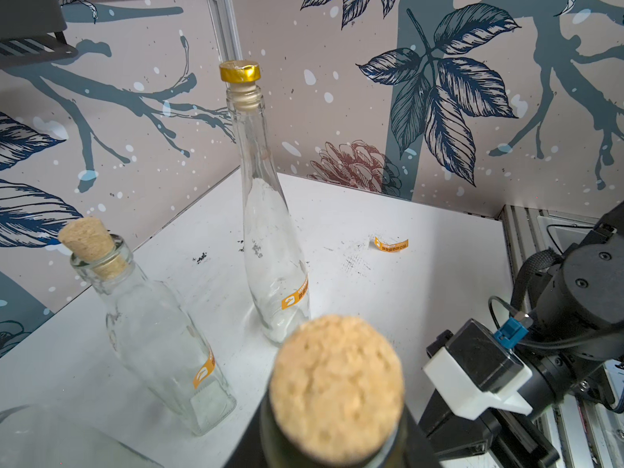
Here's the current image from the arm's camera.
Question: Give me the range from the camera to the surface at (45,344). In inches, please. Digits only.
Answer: 16.9

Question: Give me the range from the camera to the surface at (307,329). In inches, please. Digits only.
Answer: 3.0

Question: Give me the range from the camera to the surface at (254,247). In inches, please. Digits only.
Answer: 11.3

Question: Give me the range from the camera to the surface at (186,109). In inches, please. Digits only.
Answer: 25.1

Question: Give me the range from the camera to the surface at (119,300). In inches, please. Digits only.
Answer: 7.8

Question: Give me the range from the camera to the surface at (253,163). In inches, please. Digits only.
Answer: 9.4

